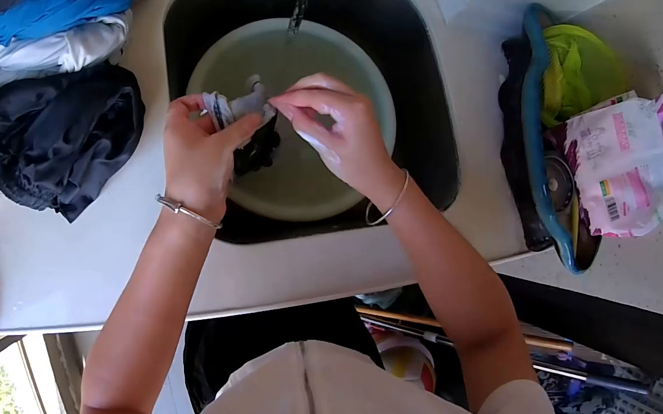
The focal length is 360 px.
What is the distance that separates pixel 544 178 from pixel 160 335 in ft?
1.497

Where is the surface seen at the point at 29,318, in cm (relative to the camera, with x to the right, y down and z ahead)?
(-36.7, 13.6, 30.9)

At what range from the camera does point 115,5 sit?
0.896 feet

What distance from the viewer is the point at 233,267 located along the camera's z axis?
15.34 inches

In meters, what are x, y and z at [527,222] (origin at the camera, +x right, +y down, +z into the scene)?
(0.302, 0.015, 0.483)

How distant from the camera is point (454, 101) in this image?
0.479 m

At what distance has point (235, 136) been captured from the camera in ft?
0.937

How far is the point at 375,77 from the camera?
21.42 inches

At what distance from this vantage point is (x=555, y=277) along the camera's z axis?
1.914ft

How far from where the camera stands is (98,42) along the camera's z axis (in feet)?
0.918

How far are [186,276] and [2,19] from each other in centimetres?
32.9

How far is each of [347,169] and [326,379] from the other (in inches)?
7.07

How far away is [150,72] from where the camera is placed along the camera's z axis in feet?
1.192

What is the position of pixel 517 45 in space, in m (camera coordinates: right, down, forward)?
(0.313, -0.257, 0.474)

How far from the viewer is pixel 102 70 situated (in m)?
0.300
